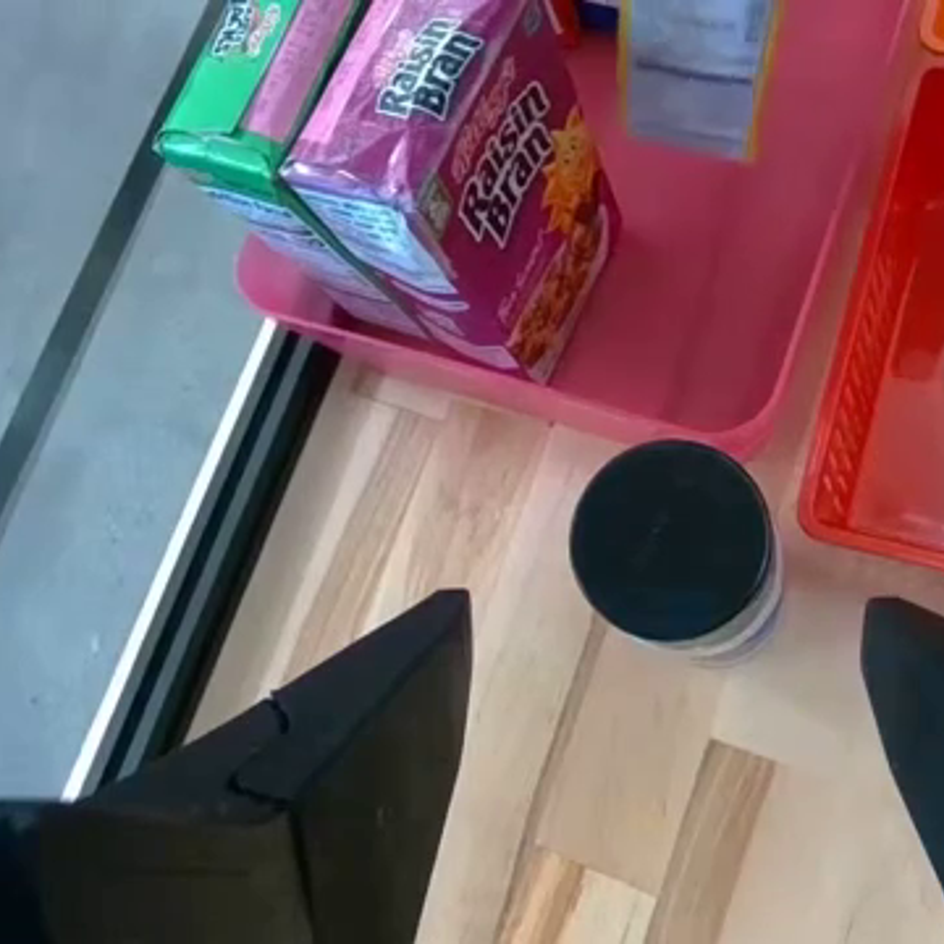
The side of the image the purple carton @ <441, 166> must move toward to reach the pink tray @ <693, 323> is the right.
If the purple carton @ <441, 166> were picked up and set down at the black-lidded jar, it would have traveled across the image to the right.
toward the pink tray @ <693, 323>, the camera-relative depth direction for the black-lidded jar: farther
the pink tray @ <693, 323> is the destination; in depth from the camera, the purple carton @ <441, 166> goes farther
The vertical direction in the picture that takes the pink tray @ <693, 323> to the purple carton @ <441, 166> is up.
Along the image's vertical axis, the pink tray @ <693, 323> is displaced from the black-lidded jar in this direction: up.
